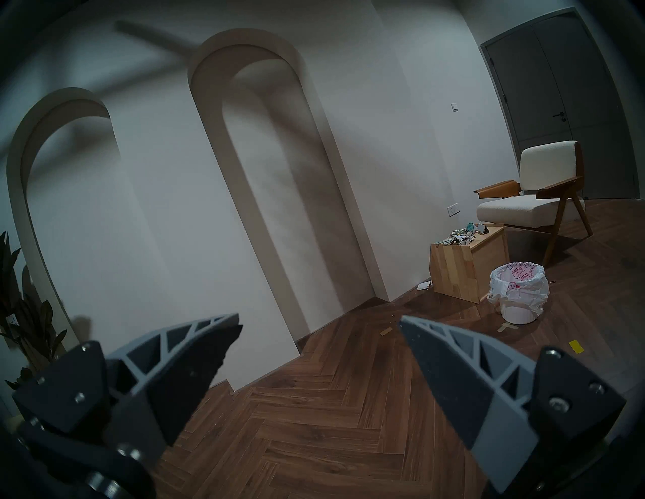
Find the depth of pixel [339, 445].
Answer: 0.91m from the camera.
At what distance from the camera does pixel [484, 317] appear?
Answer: 1.30m, roughly.
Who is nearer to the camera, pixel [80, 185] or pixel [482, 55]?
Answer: Pixel [80, 185] is closer to the camera.
